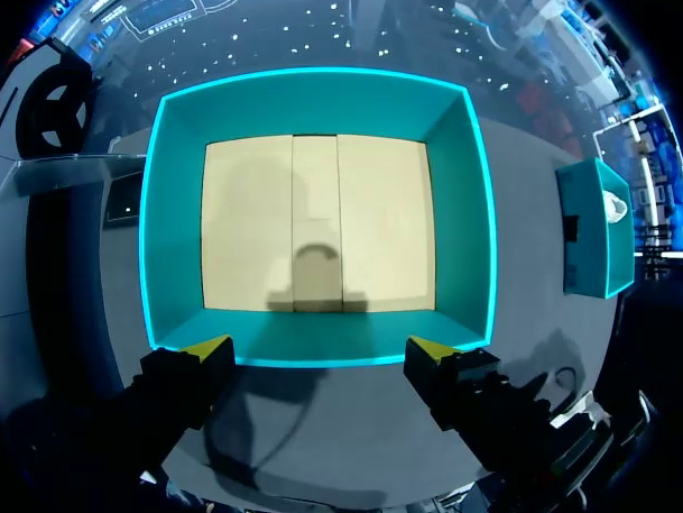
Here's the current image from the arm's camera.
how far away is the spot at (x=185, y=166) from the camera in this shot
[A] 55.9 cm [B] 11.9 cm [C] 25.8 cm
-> [C] 25.8 cm
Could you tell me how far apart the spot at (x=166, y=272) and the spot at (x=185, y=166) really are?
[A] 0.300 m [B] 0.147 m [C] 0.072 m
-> [B] 0.147 m
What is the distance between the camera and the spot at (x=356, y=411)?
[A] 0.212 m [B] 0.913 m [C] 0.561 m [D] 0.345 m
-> [D] 0.345 m
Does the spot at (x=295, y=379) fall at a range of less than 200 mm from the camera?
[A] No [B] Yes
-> [A] No
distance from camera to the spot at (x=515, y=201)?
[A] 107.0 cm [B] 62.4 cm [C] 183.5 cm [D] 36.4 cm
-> [D] 36.4 cm
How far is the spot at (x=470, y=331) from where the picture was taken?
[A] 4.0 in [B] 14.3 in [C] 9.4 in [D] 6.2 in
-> [C] 9.4 in
